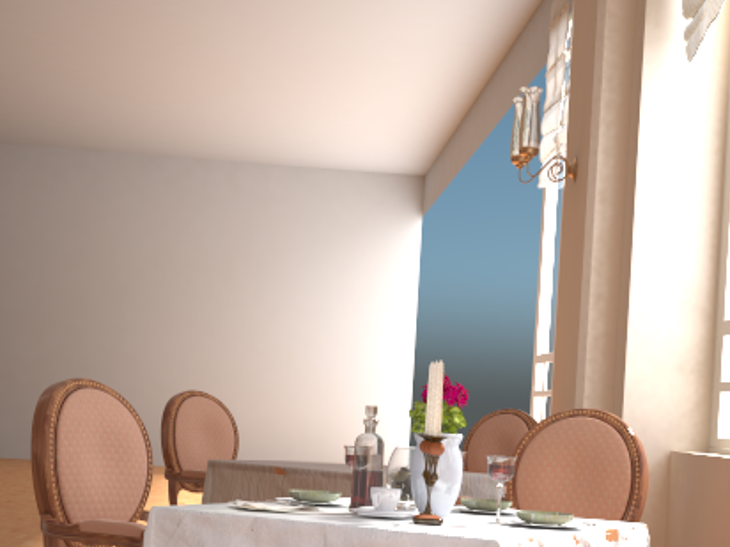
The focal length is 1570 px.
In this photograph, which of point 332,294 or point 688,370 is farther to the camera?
point 332,294

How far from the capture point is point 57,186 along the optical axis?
67.5 feet

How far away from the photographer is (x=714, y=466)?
542 cm

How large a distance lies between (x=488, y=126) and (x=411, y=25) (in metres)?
1.91

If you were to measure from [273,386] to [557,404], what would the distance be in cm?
1404

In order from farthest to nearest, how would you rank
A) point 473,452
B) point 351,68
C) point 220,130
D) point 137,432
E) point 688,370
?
point 220,130, point 351,68, point 473,452, point 688,370, point 137,432

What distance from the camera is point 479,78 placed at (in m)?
14.7

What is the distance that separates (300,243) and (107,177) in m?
2.59

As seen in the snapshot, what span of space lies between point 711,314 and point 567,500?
2.29m

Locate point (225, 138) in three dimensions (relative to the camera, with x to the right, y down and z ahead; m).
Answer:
(-1.64, -1.58, 19.02)

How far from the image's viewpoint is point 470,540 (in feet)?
9.11

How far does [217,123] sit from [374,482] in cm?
1501

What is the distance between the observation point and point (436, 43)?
44.0 feet

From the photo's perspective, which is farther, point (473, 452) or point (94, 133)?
point (94, 133)

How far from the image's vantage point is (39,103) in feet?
57.6

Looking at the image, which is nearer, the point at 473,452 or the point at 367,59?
the point at 473,452

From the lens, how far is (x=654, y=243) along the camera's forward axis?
20.1 ft

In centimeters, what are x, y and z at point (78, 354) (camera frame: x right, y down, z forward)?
(-365, 106, 2041)

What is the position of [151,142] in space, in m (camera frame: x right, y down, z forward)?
(-2.60, -1.58, 19.67)

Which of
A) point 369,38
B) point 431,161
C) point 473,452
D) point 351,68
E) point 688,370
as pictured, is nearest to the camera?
point 688,370

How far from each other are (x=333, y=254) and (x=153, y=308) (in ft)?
7.99

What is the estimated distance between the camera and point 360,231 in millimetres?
20759

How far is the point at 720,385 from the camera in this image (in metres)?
5.97
